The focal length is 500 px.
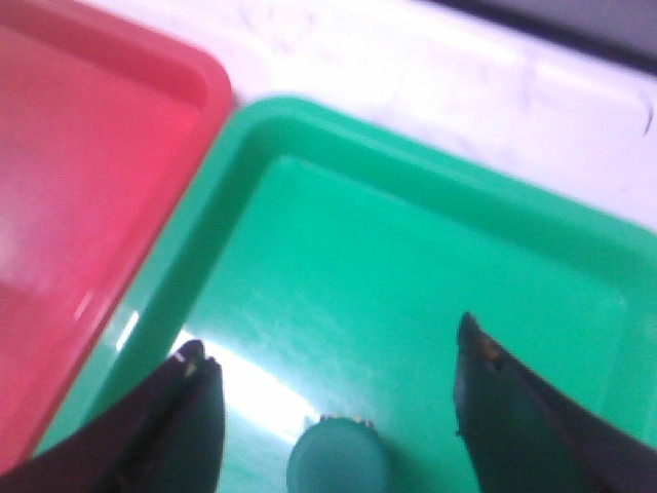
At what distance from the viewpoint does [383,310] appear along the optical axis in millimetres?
273

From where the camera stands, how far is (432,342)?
0.27 meters

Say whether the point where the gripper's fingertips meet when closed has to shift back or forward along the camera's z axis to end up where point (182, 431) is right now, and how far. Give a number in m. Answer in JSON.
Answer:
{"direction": "back", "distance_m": 0.020}

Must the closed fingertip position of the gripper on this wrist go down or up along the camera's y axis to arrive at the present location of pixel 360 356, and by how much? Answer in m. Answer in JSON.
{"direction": "down", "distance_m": 0.032}

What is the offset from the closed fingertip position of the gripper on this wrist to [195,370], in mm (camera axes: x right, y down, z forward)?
(-29, -4, -14)

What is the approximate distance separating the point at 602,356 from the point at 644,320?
27 millimetres

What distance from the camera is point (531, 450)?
8.1 centimetres

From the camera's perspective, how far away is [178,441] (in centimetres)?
9.4

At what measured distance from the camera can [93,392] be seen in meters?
0.23

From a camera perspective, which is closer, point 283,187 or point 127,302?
point 127,302

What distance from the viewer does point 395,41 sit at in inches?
13.23

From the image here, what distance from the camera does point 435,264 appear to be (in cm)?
28.0

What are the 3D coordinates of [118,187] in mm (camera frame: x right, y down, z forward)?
(-123, -28, 301)

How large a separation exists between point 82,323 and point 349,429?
140 mm

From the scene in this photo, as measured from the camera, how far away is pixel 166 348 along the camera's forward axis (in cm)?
26.4

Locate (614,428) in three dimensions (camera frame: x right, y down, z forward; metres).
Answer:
(0.042, 0.029, 0.075)

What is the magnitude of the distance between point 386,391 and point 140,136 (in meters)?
0.21

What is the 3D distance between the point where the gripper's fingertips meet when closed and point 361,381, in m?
0.15

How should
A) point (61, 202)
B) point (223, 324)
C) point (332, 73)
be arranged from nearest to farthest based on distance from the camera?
point (223, 324)
point (61, 202)
point (332, 73)

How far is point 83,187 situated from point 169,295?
99 mm

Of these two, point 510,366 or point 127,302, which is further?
point 127,302

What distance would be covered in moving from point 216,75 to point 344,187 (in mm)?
98

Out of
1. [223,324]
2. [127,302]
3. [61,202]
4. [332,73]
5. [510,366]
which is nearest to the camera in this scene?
[510,366]

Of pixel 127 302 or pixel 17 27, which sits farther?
pixel 17 27

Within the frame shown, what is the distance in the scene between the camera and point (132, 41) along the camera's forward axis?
0.30m

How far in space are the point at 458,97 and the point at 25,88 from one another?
27.6 cm

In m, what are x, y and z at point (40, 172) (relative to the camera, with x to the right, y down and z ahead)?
(-0.171, -0.038, 0.306)
